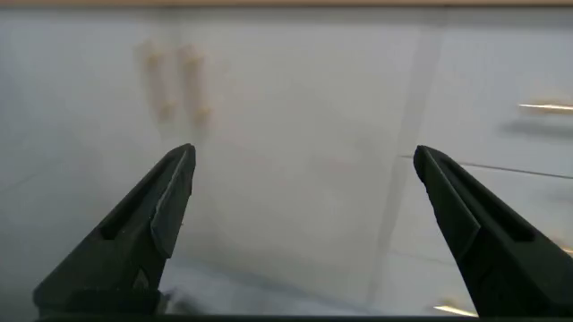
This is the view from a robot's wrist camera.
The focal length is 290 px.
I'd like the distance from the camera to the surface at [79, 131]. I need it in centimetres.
71.4 centimetres

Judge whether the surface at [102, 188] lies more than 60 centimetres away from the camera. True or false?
True

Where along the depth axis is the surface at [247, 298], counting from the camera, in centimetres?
86.0 centimetres

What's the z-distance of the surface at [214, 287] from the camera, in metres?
0.884 metres

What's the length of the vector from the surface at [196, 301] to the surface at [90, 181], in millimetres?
456 millimetres

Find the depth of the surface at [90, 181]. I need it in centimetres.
80.9 centimetres

